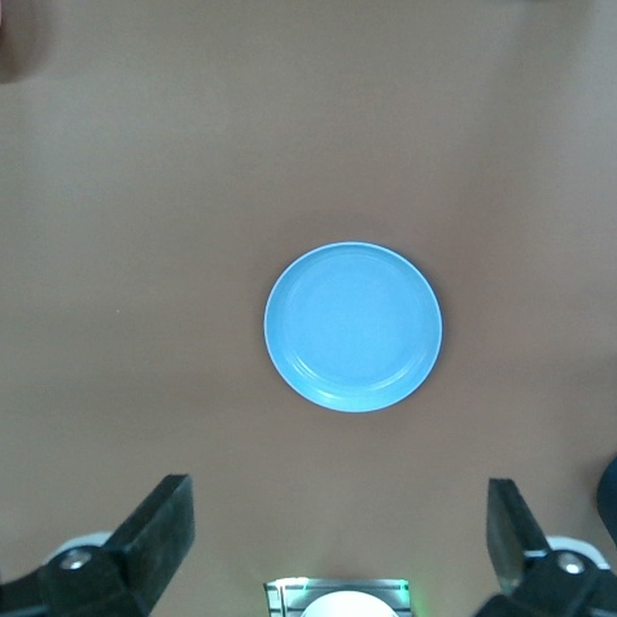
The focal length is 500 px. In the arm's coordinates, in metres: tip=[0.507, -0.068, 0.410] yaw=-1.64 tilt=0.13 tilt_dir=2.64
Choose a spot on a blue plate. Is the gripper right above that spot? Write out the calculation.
Blue plate: at (353, 313)
Spot straight below the gripper: (384, 276)
Error right in the picture ≈ -0.035 m
Error up in the picture ≈ -0.043 m
Picture right, in the arm's axes = (cos(yaw), sin(yaw)) = (cos(-1.64), sin(-1.64)) = (-0.069, -0.998)
Picture up, in the arm's axes = (-sin(yaw), cos(yaw)) = (0.998, -0.069)
Move = error right × picture right + error up × picture up = -0.035 × (-0.069, -0.998) + (-0.043) × (0.998, -0.069) = (-0.040, 0.038) m
New position = tip + move = (0.507, -0.068) + (-0.040, 0.038) = (0.467, -0.030) m
Length of the move = √((-0.040)² + 0.038²) = 0.055 m
Lined up (within 0.02 m)? 0.055 ≥ 0.02, so no
